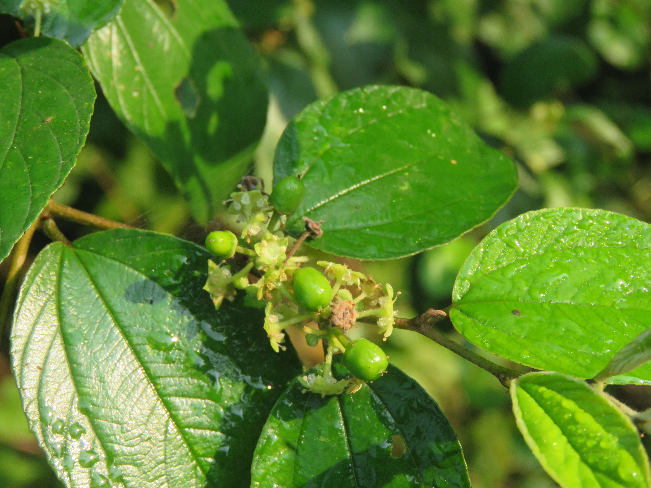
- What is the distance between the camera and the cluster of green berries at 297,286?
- 90 mm
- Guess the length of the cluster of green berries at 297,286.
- 29 mm
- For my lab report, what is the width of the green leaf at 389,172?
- 25 mm
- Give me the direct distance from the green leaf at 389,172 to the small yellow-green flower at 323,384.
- 34 mm
